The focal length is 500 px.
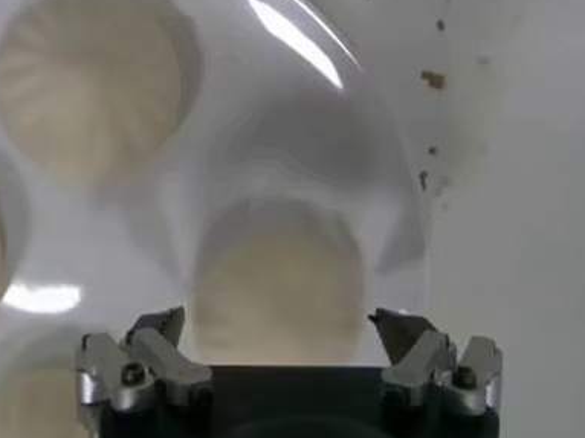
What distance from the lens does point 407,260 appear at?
269 mm

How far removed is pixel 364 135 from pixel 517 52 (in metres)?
0.111

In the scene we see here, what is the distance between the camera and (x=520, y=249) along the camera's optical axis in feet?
0.986

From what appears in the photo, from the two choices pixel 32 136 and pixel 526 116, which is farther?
pixel 526 116

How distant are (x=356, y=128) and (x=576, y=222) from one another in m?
0.155

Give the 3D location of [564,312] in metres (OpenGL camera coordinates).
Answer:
(0.162, -0.055, -0.312)

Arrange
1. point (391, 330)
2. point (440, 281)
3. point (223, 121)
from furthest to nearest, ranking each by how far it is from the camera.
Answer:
point (440, 281), point (223, 121), point (391, 330)

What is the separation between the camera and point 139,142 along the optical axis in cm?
23.4

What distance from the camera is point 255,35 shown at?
23.6cm

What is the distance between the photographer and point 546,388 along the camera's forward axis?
31.3 cm

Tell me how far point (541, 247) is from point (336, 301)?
0.131m

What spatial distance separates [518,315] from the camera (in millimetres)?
304

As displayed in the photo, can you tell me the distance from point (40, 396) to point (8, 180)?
0.103 m

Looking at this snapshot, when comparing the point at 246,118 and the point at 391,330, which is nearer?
the point at 391,330

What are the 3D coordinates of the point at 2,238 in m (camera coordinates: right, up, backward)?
(-0.135, -0.009, -0.223)

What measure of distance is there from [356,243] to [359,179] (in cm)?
3.4

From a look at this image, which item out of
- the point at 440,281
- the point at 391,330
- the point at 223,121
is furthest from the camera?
the point at 440,281

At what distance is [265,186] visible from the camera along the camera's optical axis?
0.825ft

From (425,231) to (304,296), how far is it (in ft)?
0.239

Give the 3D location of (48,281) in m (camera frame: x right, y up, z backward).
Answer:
(-0.117, -0.030, -0.231)

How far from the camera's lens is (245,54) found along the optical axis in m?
0.237

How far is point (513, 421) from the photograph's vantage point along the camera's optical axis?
0.310 metres

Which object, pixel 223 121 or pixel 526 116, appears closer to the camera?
pixel 223 121
